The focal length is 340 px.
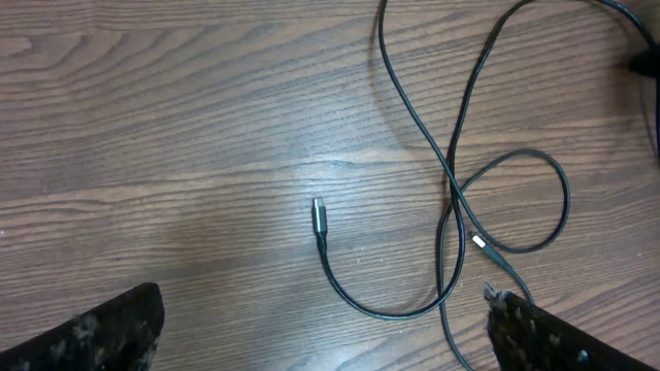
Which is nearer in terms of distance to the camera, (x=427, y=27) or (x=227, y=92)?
(x=227, y=92)

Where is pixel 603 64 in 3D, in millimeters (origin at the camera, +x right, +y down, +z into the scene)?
(281, -125, 342)

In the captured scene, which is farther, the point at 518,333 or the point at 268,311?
the point at 268,311

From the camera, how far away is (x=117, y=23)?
0.891ft

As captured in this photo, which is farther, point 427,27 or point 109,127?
point 427,27

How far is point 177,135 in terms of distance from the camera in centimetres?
27.3

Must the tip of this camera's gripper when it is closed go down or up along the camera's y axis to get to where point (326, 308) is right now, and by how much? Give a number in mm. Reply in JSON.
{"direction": "down", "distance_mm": 70}

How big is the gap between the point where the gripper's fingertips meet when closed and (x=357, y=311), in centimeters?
20.8

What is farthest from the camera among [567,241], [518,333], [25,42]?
[567,241]

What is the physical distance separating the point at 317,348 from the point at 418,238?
0.421 feet

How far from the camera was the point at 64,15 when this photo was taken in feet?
0.872

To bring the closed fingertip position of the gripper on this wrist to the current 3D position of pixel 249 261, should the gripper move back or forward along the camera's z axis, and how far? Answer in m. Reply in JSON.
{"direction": "forward", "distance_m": 0.181}

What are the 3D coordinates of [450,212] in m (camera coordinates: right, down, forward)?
(0.108, 0.024, 0.304)

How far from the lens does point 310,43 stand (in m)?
0.296

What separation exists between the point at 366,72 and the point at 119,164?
0.221 m

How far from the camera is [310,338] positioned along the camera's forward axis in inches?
11.03

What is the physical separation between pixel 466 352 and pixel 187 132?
311 millimetres

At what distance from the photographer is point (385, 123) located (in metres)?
0.301

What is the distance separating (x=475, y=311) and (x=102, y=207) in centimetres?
33.0

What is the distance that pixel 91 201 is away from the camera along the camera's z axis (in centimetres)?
26.0

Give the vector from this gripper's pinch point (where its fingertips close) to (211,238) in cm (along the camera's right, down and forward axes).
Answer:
(-9.6, 0.9, 17.7)

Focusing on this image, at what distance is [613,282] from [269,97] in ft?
1.232

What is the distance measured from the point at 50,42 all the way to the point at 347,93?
0.792ft

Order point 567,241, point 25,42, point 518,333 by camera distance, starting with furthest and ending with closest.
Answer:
point 567,241 → point 25,42 → point 518,333

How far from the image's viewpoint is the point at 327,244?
0.287 m

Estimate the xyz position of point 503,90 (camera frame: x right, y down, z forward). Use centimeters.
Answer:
(16.7, -9.3, 32.2)

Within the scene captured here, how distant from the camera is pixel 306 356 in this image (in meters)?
0.279
